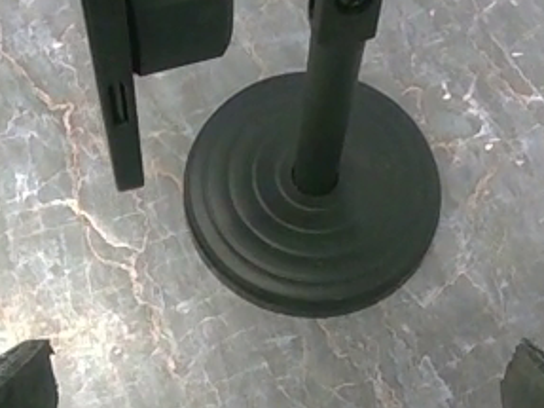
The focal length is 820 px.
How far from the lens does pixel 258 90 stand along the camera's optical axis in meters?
0.38

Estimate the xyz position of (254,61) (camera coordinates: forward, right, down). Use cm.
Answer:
(39.4, -0.8, -6.7)

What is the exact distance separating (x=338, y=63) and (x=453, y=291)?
0.433 ft

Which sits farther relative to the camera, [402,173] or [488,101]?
[488,101]

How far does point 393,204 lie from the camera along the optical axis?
354mm

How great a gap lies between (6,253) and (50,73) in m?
0.09

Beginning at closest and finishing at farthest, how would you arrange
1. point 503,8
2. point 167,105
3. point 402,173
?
point 402,173 < point 167,105 < point 503,8

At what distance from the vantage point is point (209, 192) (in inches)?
13.93

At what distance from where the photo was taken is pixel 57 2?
404 mm

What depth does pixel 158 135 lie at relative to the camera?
377 mm

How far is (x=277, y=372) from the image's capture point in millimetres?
335

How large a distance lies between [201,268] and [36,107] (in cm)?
10.9

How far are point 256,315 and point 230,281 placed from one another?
0.72 inches

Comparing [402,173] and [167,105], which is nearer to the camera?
[402,173]

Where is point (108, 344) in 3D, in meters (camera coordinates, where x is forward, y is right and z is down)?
(0.337, -0.067, 0.058)

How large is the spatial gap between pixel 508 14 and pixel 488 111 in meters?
0.06

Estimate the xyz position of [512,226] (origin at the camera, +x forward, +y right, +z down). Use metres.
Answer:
(0.364, 0.108, 0.010)

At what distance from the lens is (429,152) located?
36.7 cm

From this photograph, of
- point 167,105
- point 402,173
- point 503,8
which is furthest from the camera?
point 503,8

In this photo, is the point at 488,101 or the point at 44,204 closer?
the point at 44,204

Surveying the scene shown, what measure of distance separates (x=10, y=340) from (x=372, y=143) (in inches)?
6.91

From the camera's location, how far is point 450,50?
400 mm

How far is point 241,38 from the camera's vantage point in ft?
1.31
